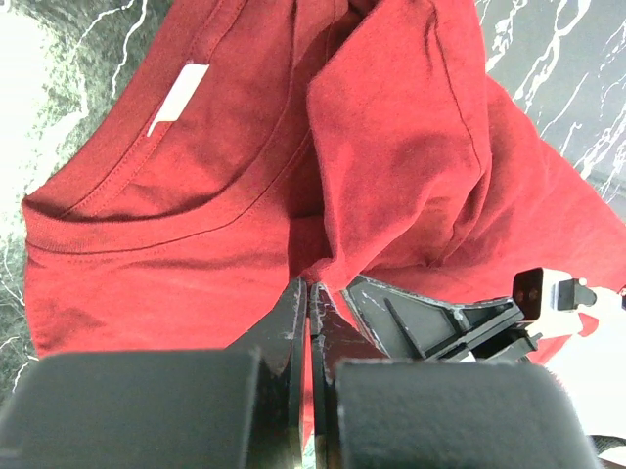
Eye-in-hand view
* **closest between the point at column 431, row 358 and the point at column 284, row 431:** the point at column 284, row 431
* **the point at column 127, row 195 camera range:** 0.196 metres
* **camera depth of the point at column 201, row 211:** 0.214 metres
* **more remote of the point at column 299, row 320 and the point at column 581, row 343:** the point at column 581, row 343
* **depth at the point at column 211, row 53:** 0.177 metres
